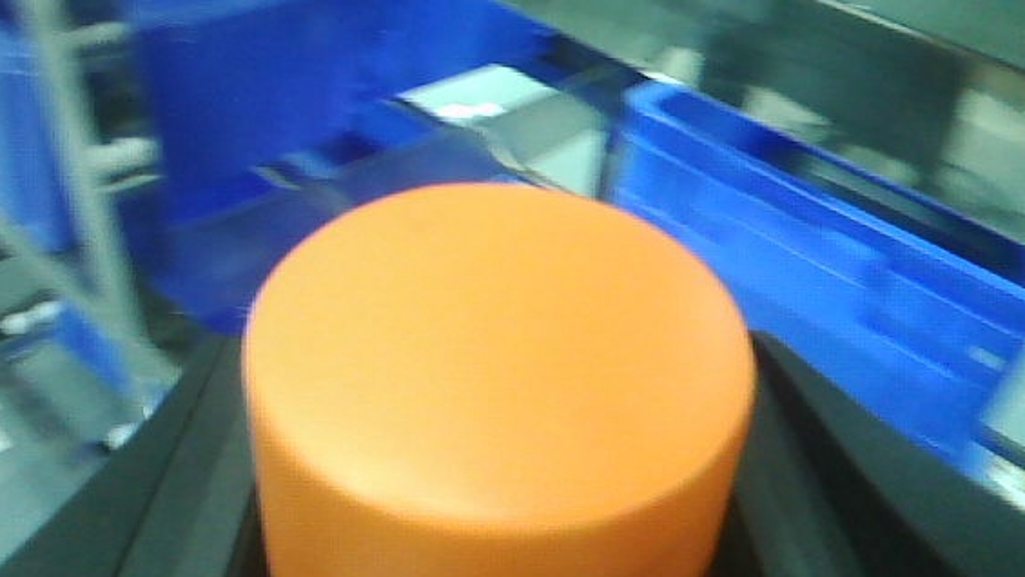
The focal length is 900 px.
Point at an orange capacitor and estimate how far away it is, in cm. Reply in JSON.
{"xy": [501, 378], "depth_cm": 7.8}
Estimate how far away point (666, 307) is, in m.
0.087
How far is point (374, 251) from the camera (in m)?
0.092
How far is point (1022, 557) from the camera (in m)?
0.081
